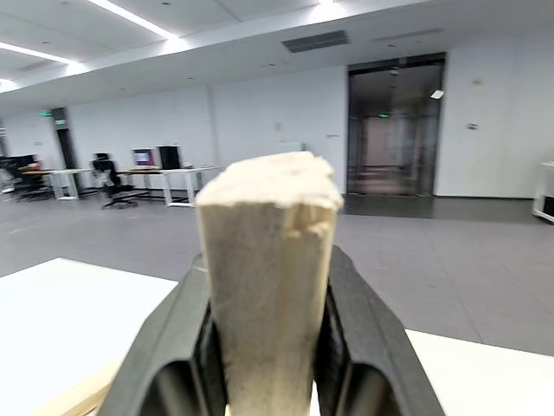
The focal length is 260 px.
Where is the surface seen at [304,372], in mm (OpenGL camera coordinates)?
(7, -37, -66)

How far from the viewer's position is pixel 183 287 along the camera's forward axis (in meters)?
0.066

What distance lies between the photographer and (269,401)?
0.231 ft

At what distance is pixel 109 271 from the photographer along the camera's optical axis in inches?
25.92

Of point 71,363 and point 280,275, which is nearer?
point 280,275

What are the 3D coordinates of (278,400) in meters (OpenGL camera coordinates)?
(0.001, -0.047, -0.070)

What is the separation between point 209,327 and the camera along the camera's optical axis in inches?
2.31

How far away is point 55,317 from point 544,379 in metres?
0.750

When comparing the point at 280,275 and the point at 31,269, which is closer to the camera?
the point at 280,275

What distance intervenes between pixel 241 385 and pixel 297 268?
37mm

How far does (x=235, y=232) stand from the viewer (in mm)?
52

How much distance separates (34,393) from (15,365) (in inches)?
3.38

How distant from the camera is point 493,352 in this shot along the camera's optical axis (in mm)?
359

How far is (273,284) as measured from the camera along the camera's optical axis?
5.5 cm

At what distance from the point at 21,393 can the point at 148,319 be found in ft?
1.393

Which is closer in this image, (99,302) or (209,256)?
(209,256)

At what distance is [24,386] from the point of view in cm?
32.3

